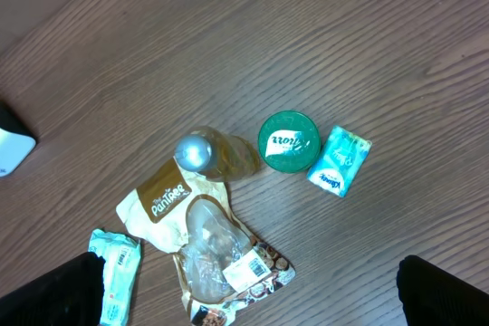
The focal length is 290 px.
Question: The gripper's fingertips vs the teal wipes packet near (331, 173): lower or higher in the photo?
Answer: lower

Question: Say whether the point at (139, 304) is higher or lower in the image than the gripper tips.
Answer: lower

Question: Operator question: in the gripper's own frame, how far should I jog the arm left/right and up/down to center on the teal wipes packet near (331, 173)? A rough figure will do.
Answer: 87mm to the right; 88mm down

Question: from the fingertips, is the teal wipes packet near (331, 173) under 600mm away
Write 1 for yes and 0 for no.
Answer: 1

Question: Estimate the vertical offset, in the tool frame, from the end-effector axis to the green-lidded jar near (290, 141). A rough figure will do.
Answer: 34mm down

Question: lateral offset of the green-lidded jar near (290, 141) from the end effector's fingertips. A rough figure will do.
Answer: 31mm to the right

